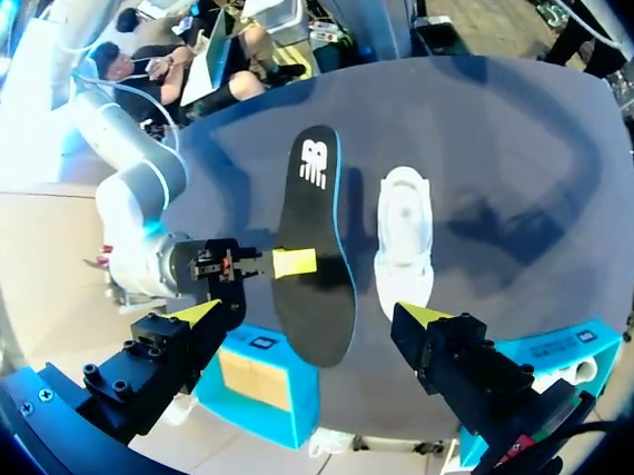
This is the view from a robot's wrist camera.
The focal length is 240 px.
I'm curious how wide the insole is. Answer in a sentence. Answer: The span of the insole from edge to edge is 6.4 cm.
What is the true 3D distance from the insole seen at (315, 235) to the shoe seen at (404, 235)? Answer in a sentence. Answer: The distance separating the insole and the shoe is roughly 18.7 cm.
